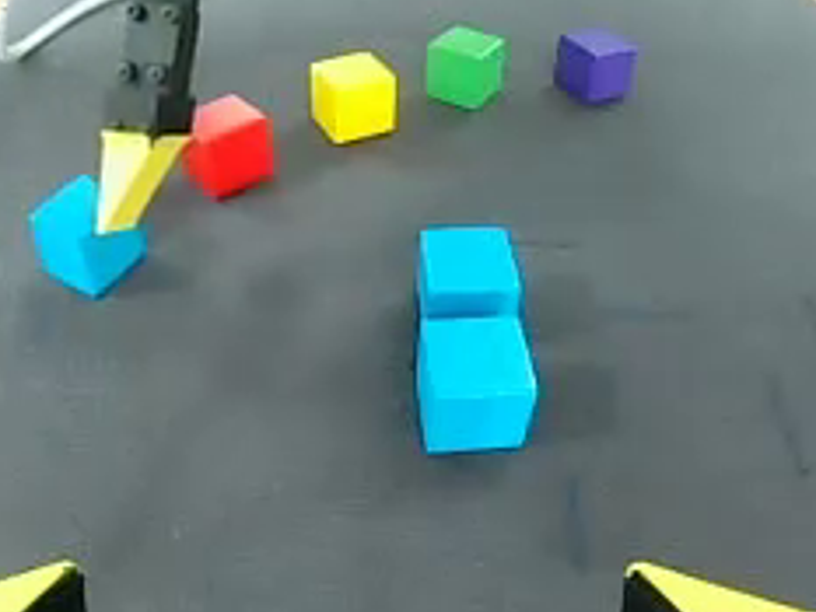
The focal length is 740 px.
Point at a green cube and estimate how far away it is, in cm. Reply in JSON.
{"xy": [464, 64], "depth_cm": 35.0}
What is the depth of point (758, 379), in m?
0.244
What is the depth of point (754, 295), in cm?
27.3
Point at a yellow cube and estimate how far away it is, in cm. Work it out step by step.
Position in the image: (355, 92)
Endpoints: (313, 108), (398, 87)
Apparent size = √((398 − 313)² + (108 − 87)²) = 88 px
Real size ≈ 4.1 cm
Distance = focal length × real size ÷ apparent size = 740 × 4.1 ÷ 88 = 34.5 cm
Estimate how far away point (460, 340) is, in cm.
21.6
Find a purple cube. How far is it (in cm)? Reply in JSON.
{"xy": [597, 64], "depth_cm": 35.6}
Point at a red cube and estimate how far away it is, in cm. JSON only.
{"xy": [229, 145], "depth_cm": 29.9}
